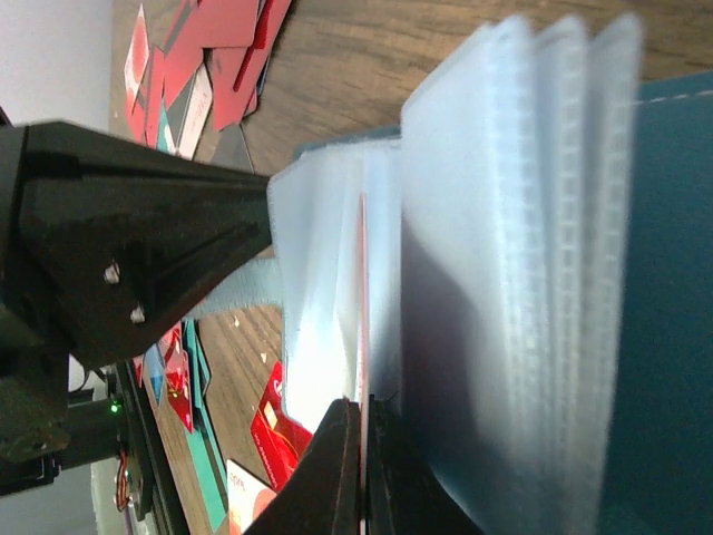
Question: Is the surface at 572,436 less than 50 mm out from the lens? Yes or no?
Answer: no

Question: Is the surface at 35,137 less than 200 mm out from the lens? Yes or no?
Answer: yes

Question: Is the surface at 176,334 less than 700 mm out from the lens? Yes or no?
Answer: yes

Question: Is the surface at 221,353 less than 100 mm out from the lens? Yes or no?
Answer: no

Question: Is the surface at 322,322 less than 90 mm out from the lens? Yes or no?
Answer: no

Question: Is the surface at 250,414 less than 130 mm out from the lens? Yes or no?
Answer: no

